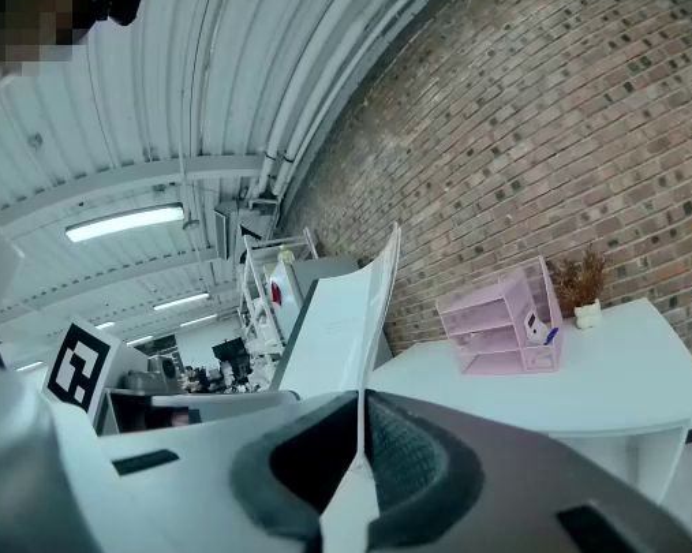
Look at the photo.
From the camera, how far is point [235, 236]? 264.2 cm
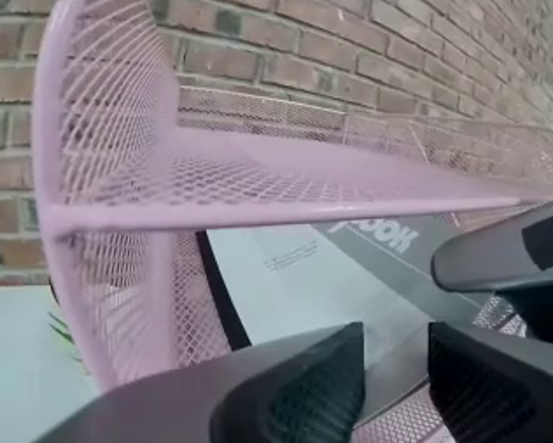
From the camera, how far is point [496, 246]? 8.0 cm
